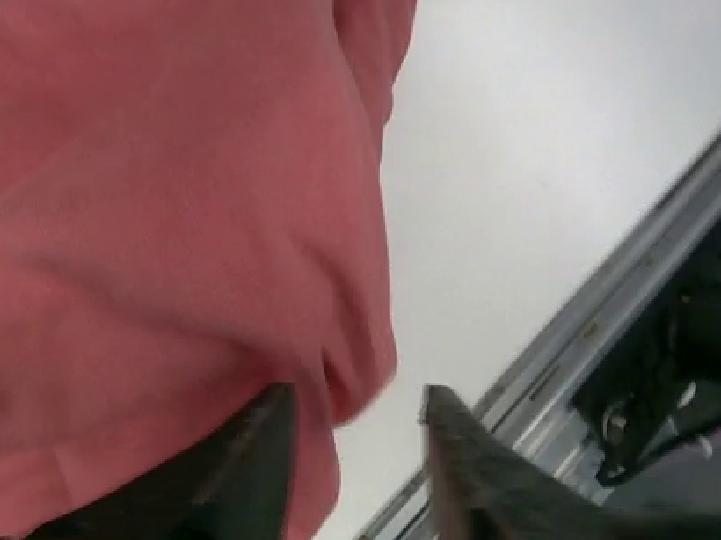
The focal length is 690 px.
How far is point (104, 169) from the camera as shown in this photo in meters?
0.169

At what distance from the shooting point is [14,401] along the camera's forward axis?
0.540 feet

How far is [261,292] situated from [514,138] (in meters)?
0.234

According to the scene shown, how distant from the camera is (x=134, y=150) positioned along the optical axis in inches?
6.77

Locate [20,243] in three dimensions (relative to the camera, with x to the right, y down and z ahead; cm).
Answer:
(-7.7, -0.6, 15.8)

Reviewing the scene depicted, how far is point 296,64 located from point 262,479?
0.106m

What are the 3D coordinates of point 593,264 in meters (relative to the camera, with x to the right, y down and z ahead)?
(0.137, -0.003, 0.401)

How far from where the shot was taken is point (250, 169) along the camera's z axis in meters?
0.169

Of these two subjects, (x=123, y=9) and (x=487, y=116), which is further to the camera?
(x=487, y=116)

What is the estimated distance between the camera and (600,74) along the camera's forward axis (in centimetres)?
38.8

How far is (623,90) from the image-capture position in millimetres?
399

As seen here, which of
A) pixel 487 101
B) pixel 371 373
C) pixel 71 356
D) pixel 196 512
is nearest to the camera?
pixel 196 512

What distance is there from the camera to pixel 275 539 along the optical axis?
12.8cm

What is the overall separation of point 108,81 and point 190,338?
83 mm

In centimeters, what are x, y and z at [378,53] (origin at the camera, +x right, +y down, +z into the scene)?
(0.7, -7.6, 24.9)

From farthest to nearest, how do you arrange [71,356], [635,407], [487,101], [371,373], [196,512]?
[635,407] → [487,101] → [371,373] → [71,356] → [196,512]

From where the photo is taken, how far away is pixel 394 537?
0.346 metres

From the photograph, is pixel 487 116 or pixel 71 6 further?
pixel 487 116

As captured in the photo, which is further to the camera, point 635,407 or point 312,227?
point 635,407

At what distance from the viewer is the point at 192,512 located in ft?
0.264

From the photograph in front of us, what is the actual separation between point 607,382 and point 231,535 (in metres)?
0.358

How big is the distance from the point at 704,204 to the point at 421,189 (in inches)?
8.65

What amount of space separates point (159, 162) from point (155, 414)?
61 mm
